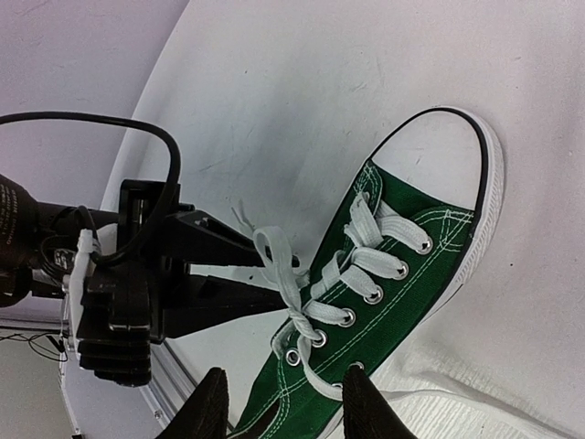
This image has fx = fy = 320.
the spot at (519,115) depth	0.152 m
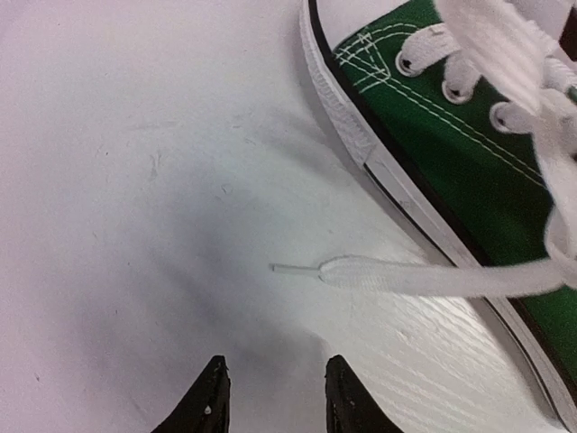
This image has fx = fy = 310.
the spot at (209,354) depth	0.115 m
